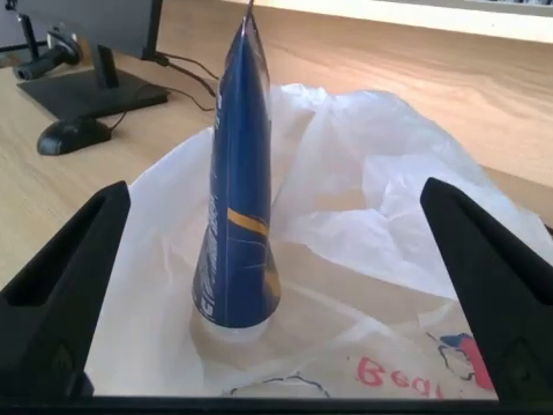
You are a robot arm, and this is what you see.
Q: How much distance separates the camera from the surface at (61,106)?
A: 56.1 cm
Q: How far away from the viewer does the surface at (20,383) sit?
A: 5.9 cm
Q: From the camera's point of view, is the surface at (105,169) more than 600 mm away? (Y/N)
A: N
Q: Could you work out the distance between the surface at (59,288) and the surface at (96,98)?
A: 60.8 cm
